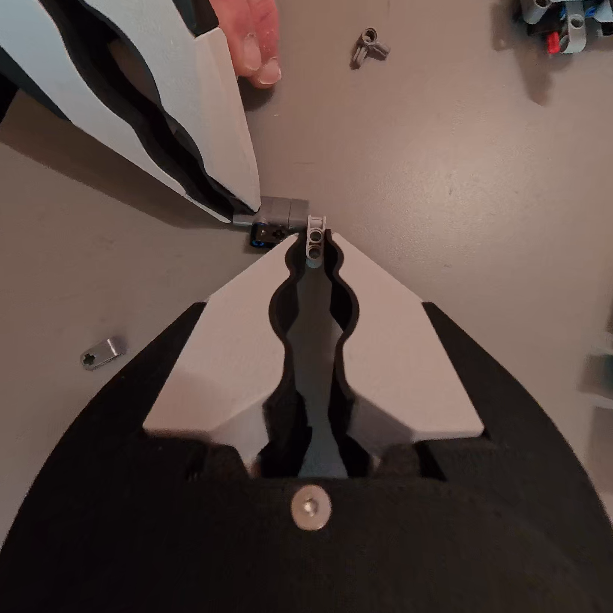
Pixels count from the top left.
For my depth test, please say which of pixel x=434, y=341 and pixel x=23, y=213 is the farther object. pixel x=23, y=213
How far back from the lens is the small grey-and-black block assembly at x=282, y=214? around 5.8 inches
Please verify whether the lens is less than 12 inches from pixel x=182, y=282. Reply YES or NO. YES
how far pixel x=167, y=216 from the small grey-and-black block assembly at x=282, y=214 around 2.1 inches
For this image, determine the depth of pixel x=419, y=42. around 5.9 inches
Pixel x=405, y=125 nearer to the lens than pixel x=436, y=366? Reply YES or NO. NO
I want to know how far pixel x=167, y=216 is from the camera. around 6.0 inches
